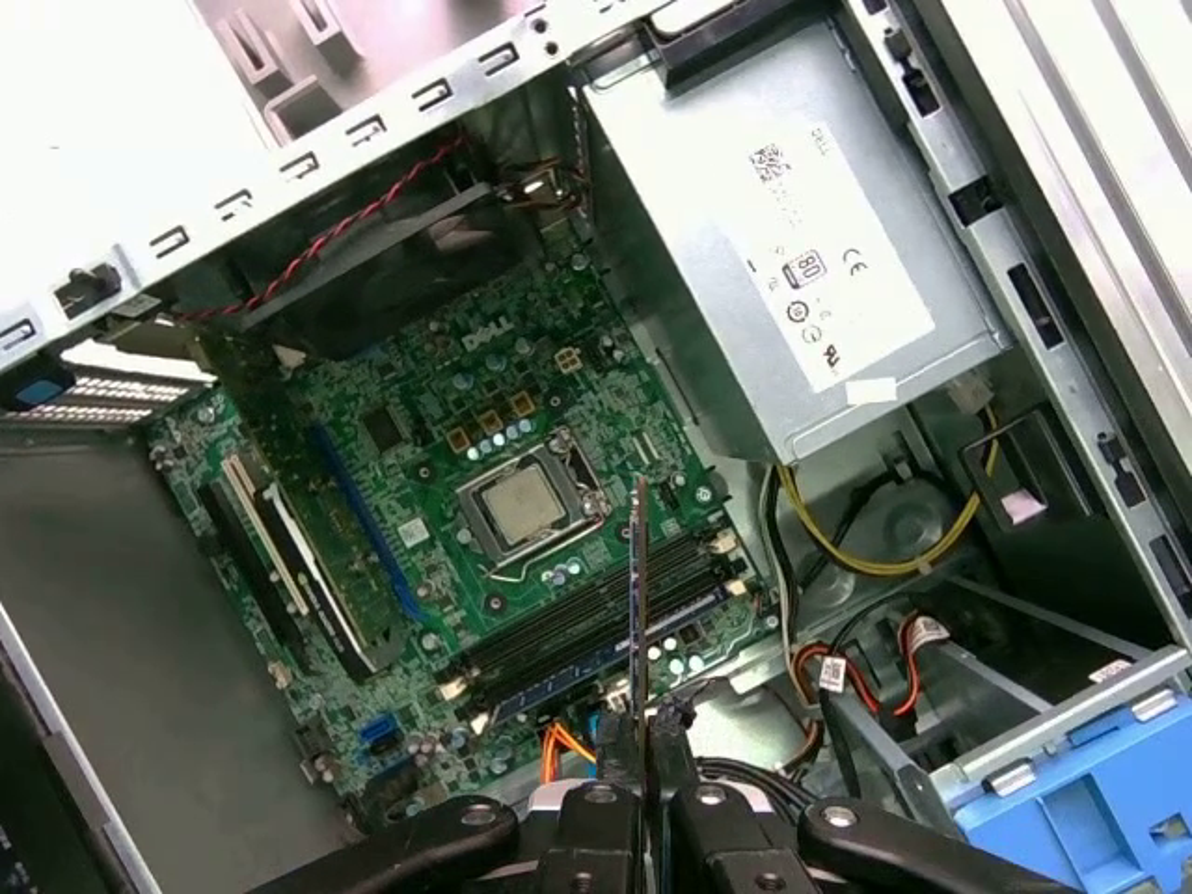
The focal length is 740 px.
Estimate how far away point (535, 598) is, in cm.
37.2
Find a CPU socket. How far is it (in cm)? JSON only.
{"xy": [541, 501], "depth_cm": 36.6}
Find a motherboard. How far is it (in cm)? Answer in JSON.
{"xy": [406, 507], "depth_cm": 37.2}
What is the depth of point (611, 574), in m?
0.366
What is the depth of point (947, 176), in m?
0.216
